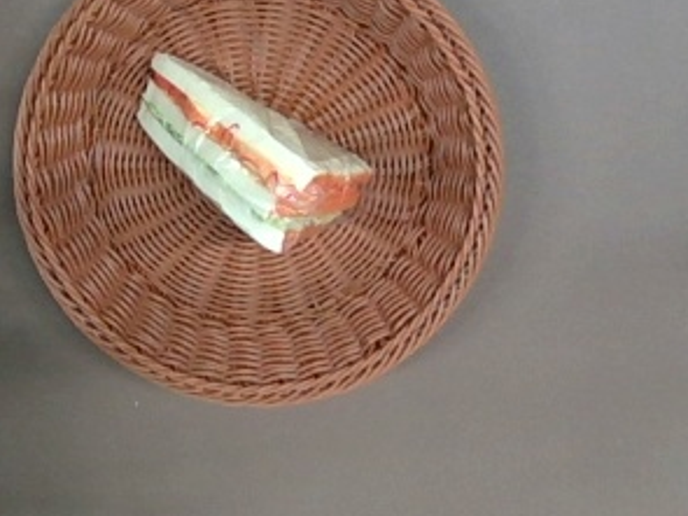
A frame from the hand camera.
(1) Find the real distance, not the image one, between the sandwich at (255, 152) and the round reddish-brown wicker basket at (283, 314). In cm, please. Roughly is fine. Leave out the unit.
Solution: 15
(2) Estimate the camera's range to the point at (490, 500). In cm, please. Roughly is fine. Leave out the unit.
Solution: 66
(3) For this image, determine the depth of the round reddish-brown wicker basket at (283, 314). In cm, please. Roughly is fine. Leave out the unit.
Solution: 60
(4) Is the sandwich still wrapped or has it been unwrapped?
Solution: It looks still wrapped in clear plastic.
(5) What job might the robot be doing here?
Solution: Possibly picking or placing a sandwich
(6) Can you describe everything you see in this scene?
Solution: A round, reddish-brown wicker basket sits on a plain grey surface. Inside it lies a wedge-shaped sandwich with white bread and layers of red and green filling. The rest of the surface is empty.
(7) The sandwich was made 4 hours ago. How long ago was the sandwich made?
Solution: 4 hours ago
